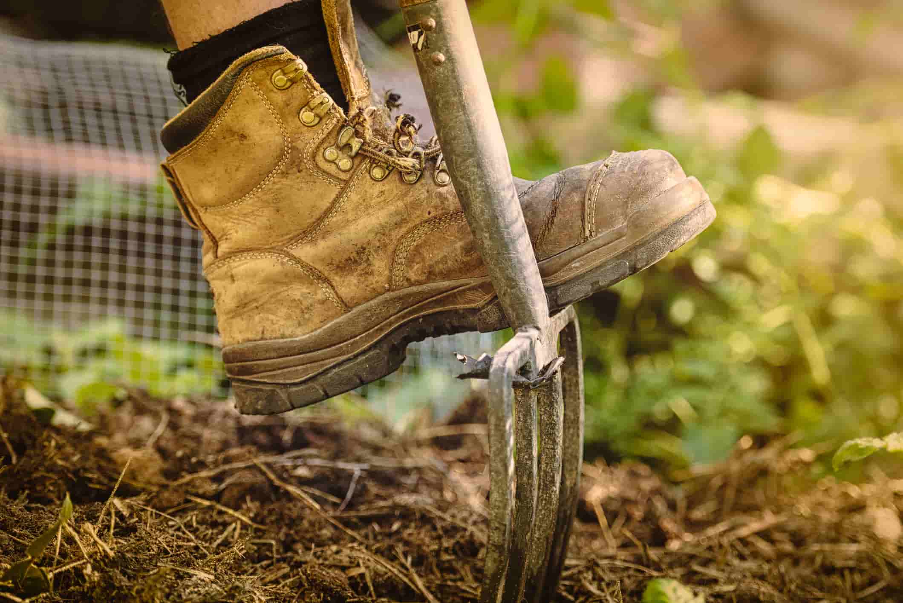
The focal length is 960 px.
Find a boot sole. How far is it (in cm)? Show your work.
Location: (440, 315)
Edge pixels: (238, 394), (714, 217)
Apparent size = sqrt((714 - 238)^2 + (394 - 217)^2) = 508 px
Actual size: about 30.6 cm
Distance = focal length * actual size / apparent size = 960 * 30.6 / 508 = 57.8 cm
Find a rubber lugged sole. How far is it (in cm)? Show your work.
Location: (459, 322)
Edge pixels: (238, 409), (711, 221)
Apparent size = sqrt((711 - 238)^2 + (409 - 221)^2) = 509 px
Actual size: about 30.5 cm
Distance = focal length * actual size / apparent size = 960 * 30.5 / 509 = 57.5 cm
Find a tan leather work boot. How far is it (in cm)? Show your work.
Location: (378, 226)
Edge pixels: (184, 213), (699, 231)
Apparent size = sqrt((699 - 184)^2 + (231 - 213)^2) = 515 px
Actual size: about 30.2 cm
Distance = focal length * actual size / apparent size = 960 * 30.2 / 515 = 56.3 cm
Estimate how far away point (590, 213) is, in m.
0.544
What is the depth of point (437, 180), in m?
0.562
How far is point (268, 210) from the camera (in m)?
0.570
